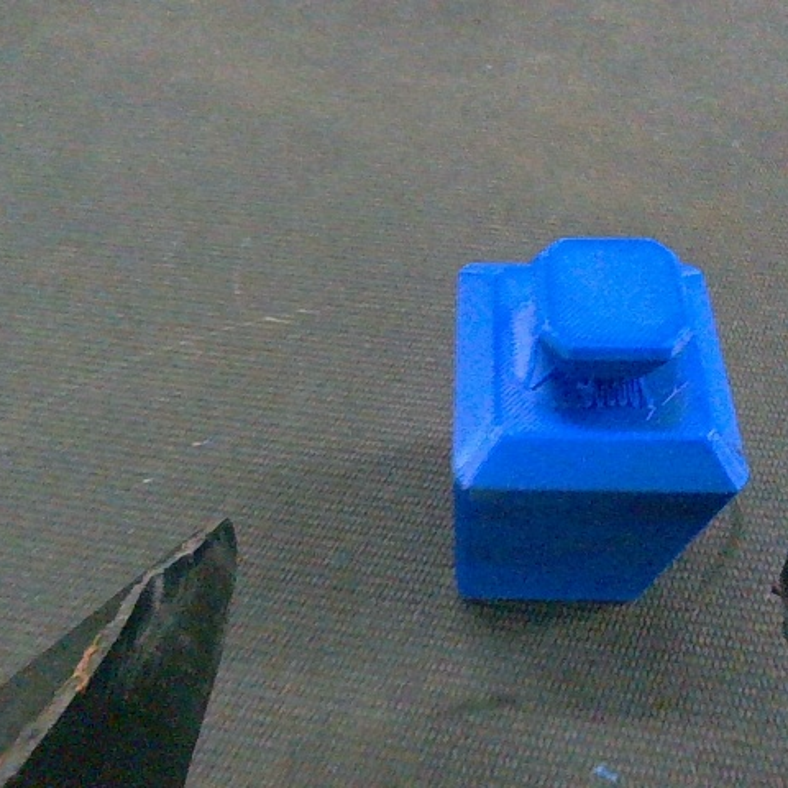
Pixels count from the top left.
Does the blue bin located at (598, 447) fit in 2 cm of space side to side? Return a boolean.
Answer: False
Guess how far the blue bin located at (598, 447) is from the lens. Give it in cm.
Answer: It's about 9.8 cm away.
